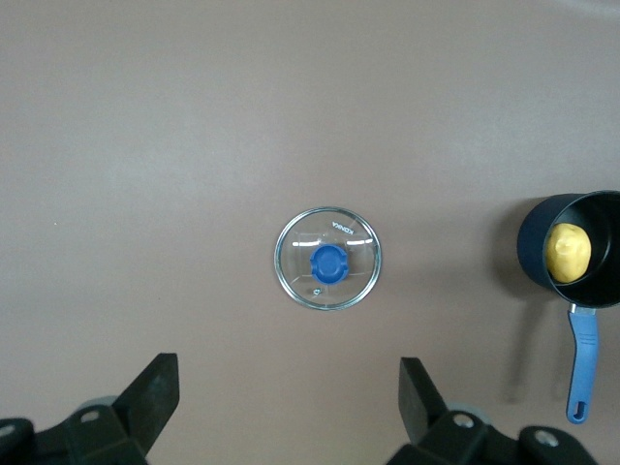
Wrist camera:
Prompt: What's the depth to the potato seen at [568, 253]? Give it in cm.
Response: around 54.9 cm

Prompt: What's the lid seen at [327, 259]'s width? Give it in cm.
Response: around 17.4 cm

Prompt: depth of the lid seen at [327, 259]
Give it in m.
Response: around 0.563 m

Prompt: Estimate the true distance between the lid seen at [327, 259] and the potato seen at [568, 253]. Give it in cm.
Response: around 35.4 cm

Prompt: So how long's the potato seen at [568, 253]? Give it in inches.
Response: around 3.6 in

